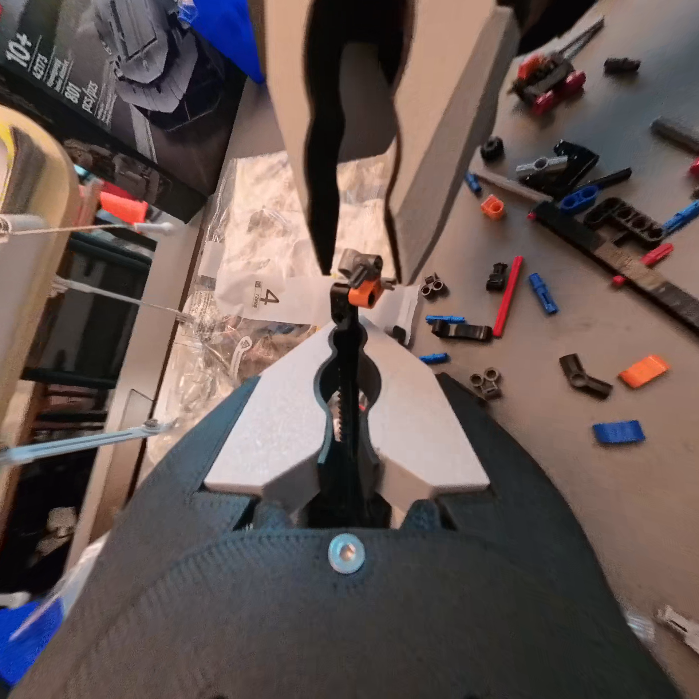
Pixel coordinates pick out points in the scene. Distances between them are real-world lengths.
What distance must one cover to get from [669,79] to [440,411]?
209 millimetres

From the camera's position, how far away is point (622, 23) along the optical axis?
0.529ft

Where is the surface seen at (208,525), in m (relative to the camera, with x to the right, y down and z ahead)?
(-0.027, 0.034, 0.056)

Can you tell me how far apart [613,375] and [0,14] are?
553mm

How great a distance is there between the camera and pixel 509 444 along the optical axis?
72 mm

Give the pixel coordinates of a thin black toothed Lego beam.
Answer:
[346, 382]

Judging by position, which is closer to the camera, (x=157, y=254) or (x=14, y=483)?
(x=157, y=254)

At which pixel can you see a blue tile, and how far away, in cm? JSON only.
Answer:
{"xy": [618, 432], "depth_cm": 12.5}

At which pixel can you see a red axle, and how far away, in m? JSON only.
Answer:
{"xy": [507, 295], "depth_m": 0.163}

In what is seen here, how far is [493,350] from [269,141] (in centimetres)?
37.5

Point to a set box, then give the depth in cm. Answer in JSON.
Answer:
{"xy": [113, 87], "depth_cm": 33.2}

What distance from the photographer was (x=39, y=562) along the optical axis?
154.8 centimetres

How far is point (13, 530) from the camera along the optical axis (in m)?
1.425

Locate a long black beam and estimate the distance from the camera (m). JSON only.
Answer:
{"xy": [620, 261], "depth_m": 0.136}

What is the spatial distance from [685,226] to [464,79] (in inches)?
5.45

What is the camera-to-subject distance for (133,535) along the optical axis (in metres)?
0.055

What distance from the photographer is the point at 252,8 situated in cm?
9.5

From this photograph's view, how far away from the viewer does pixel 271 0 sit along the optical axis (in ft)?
0.294

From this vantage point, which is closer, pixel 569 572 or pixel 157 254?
pixel 569 572

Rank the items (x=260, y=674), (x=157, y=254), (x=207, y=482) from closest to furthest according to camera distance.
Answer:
(x=260, y=674), (x=207, y=482), (x=157, y=254)

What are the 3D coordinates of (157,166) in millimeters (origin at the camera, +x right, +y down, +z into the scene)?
(-247, -234, 377)

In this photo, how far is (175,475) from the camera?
0.065 metres

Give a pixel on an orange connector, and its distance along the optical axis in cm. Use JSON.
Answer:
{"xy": [364, 295], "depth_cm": 10.8}
